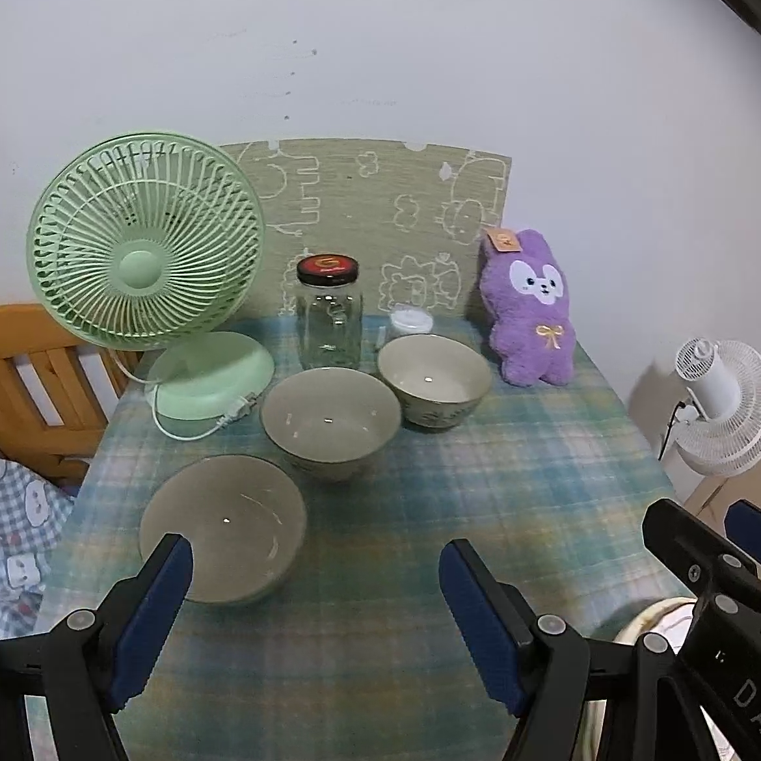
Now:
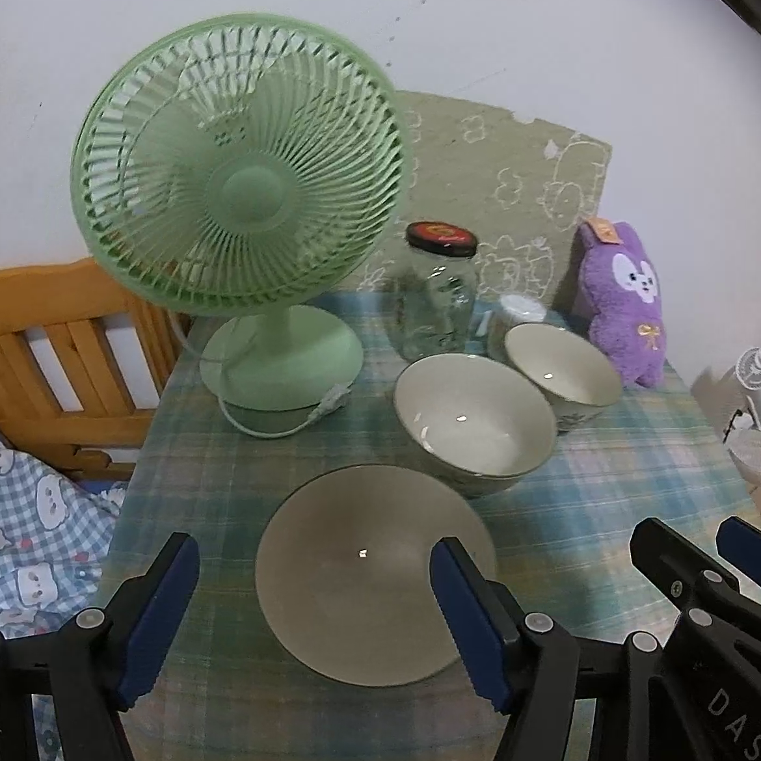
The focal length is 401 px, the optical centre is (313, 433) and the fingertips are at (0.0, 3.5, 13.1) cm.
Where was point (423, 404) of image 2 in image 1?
[292, 410]
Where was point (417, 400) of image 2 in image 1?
[284, 408]
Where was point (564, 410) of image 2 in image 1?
[423, 408]
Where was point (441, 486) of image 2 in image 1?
[283, 473]
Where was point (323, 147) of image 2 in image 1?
[186, 227]
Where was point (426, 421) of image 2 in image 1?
[297, 425]
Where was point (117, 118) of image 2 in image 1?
[54, 212]
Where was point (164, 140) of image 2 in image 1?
[84, 229]
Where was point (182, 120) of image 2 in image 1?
[95, 213]
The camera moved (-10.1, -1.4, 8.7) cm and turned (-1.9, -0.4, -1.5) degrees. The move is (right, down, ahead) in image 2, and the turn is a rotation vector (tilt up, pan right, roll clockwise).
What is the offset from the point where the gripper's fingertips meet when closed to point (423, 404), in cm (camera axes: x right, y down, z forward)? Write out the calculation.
Same point in image 1: (292, 410)
Lens distortion: small
Without the rotation = (292, 410) rotated by (1.9, 0.4, 1.5) degrees = (296, 396)
Parallax in x = 296 - 423 = -127 px
Pixels from centre = 296 - 313 = -17 px
Depth = (focal length × move right - pixels from centre × move ahead) / parallax = (401 × (-10.1) - (-17) × 8.7) / (-127) = (-4050.1 - (-147.9)) / (-127) = -3902.2 / (-127) = 30.7 cm
Right of the camera ≈ 8.7 cm
Down from the camera ≈ -2.3 cm
Offset = (right, down, depth) - fingertips = (8.7, -2.3, 30.7) - (0.0, 3.5, 13.1) = (8.7, -5.8, 17.6) cm
Would the fingertips close on that exact spot? no
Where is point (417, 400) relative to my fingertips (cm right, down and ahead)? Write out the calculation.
Same point in image 1: (284, 408)
Lens distortion: small
Without the rotation = (284, 408) rotated by (1.9, 0.4, 1.5) degrees = (288, 394)
Parallax in x = 288 - 417 = -129 px
Pixels from centre = 288 - 313 = -25 px
Depth = (focal length × move right - pixels from centre × move ahead) / parallax = (401 × (-10.1) - (-25) × 8.7) / (-129) = (-4050.1 - (-217.5)) / (-129) = -3832.6 / (-129) = 29.7 cm
Right of the camera ≈ 8.0 cm
Down from the camera ≈ -2.5 cm
Offset = (right, down, depth) - fingertips = (8.0, -2.5, 29.7) - (0.0, 3.5, 13.1) = (8.0, -6.0, 16.6) cm
Would the fingertips close on that exact spot? no
